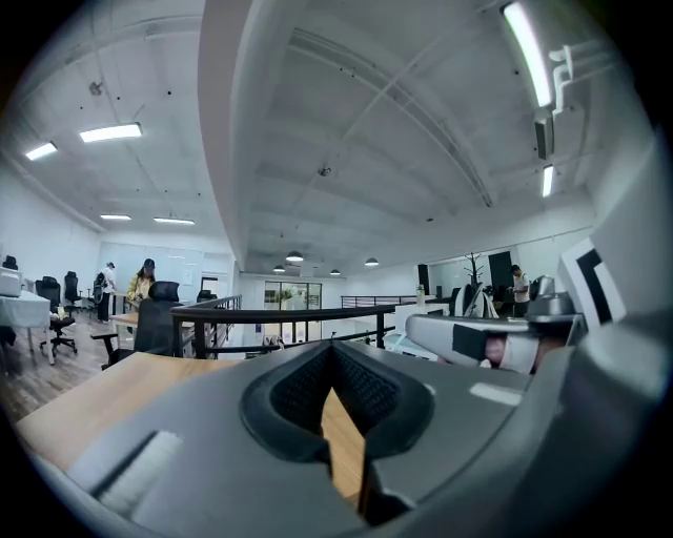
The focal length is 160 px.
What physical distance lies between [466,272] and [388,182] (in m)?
4.461

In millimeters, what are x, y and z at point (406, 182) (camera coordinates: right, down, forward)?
(1761, -2067, 3396)

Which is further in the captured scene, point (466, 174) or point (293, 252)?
point (293, 252)

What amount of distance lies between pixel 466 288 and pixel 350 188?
3.464 m

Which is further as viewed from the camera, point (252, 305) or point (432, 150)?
point (252, 305)

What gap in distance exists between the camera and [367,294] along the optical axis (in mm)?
7194

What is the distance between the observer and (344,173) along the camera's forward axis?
3247 millimetres

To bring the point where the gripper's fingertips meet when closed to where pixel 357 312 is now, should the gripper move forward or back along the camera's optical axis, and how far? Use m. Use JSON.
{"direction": "forward", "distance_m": 1.181}

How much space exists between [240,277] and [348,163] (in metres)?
5.790

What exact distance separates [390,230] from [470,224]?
296.2 centimetres

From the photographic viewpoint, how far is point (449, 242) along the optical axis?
485.5cm

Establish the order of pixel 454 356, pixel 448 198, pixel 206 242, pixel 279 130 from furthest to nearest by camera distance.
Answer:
pixel 206 242, pixel 448 198, pixel 279 130, pixel 454 356

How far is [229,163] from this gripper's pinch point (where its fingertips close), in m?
1.637

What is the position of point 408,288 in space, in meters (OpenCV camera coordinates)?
(3.115, 0.903, 6.241)

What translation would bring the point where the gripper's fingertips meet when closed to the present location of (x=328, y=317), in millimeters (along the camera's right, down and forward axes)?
(-50, 335, 1059)

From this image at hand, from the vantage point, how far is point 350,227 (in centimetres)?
582.3

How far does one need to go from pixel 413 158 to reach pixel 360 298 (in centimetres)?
600.5

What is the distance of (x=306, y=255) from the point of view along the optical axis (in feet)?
24.265

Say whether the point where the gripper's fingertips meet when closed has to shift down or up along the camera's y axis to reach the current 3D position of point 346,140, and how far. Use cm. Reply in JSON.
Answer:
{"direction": "up", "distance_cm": 231.8}

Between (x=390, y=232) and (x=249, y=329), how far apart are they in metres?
7.340

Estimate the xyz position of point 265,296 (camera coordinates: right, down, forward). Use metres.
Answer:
(-2.898, 1.269, 6.335)

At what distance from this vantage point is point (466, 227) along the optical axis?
4.377m

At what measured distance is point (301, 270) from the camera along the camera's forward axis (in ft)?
23.908

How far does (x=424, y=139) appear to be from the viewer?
2147 millimetres

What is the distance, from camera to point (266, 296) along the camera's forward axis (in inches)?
250.53

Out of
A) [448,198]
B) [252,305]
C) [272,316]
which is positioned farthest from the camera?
[252,305]
